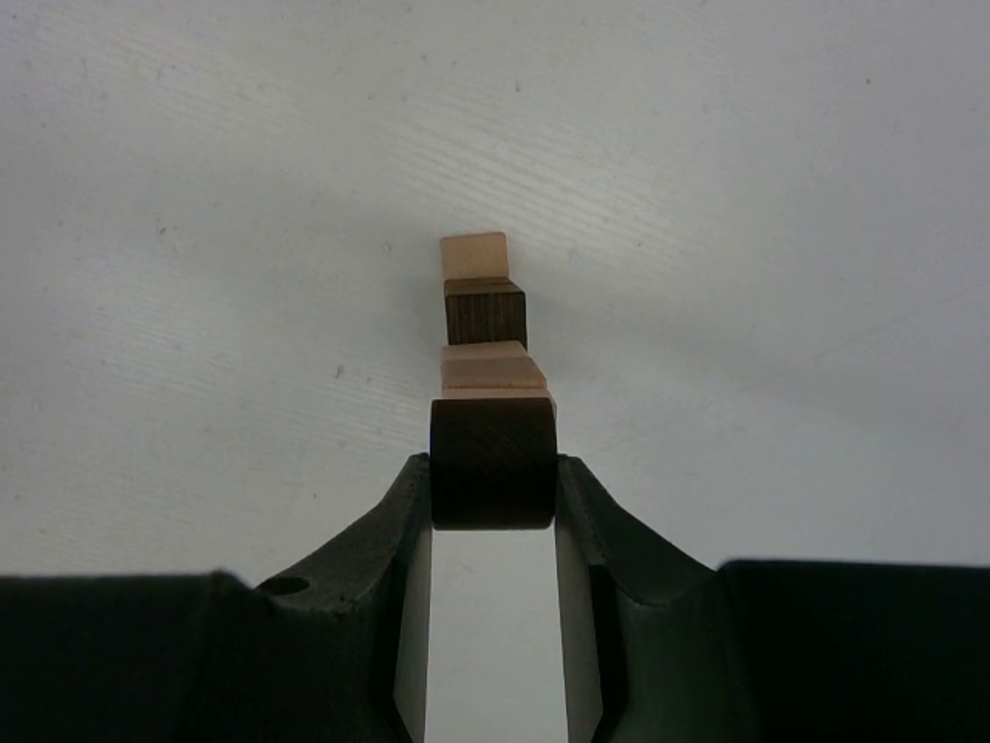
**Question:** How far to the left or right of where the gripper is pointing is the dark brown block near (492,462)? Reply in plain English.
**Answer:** For the dark brown block near (492,462): 0.2cm left.

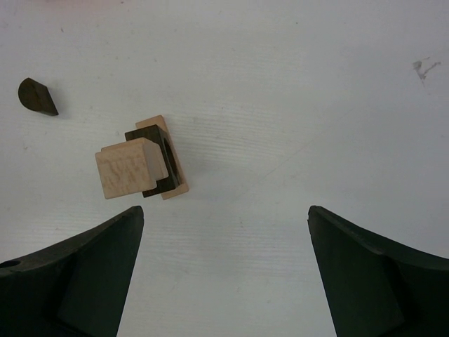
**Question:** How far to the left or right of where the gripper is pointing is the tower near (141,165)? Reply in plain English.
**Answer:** For the tower near (141,165): 5.2cm left.

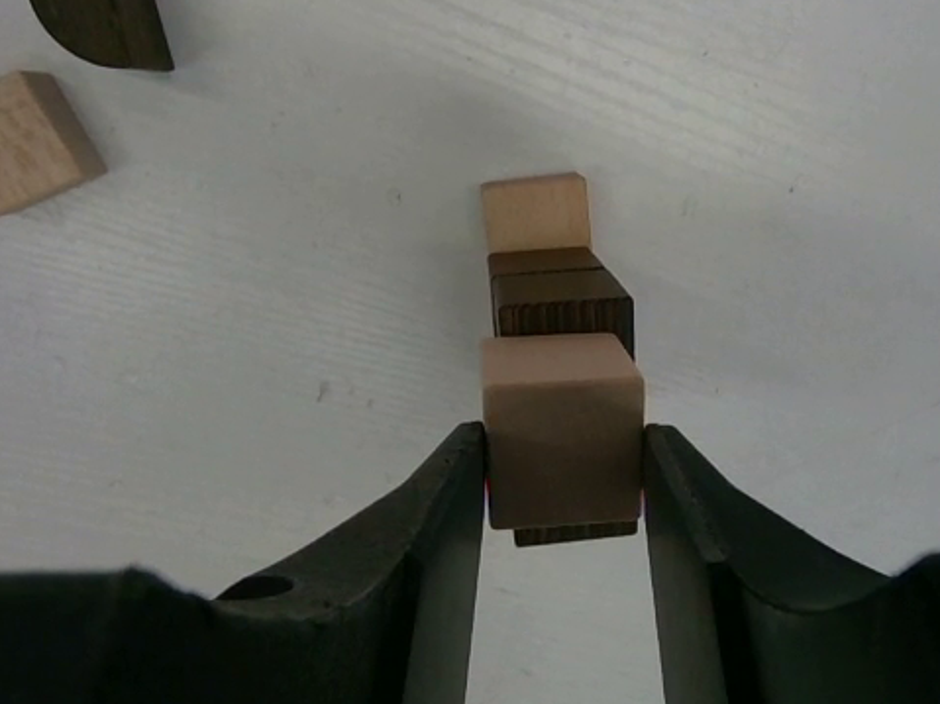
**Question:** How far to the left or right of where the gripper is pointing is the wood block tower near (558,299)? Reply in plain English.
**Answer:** For the wood block tower near (558,299): 0.3cm left.

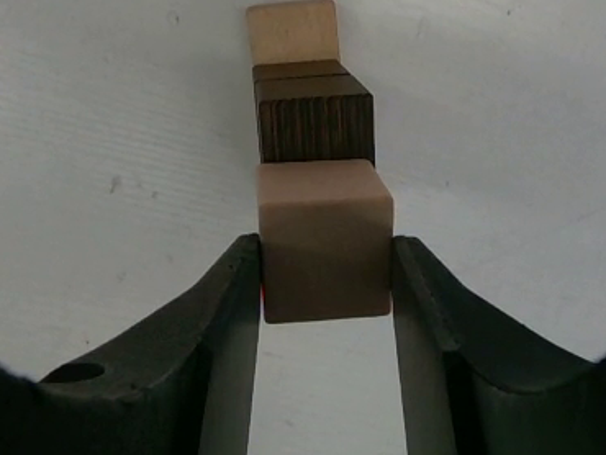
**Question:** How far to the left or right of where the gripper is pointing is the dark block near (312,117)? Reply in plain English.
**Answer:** For the dark block near (312,117): 0.5cm left.

